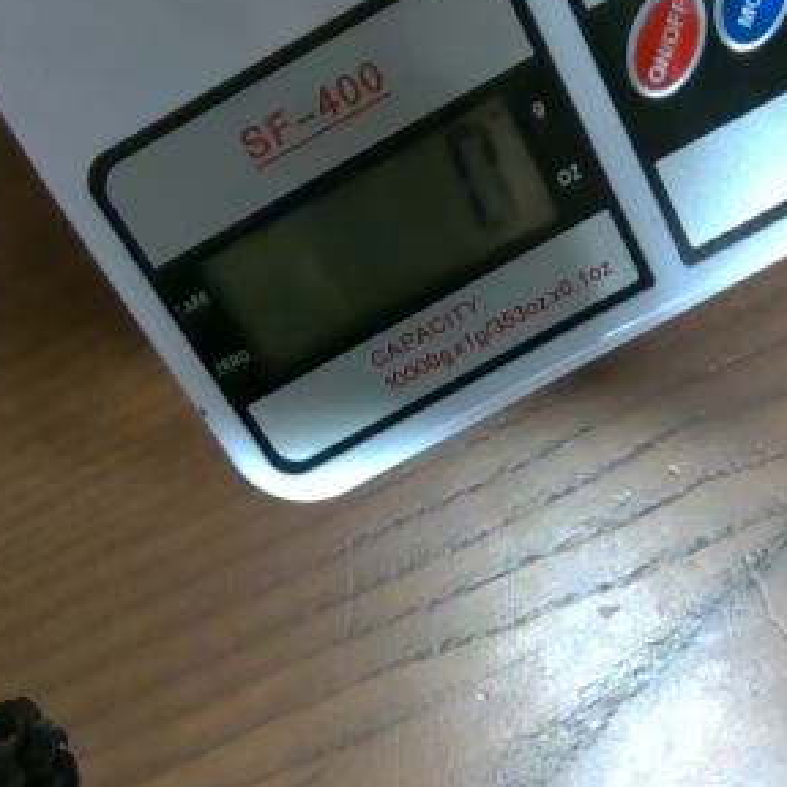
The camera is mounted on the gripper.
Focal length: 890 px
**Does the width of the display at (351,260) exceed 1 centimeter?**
Yes

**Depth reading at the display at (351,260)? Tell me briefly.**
The camera is 13.6 centimeters from the display at (351,260).

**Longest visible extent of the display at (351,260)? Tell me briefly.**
Roughly 5.1 centimeters at its longest.

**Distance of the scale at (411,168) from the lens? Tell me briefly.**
About 13.2 centimeters from the camera.

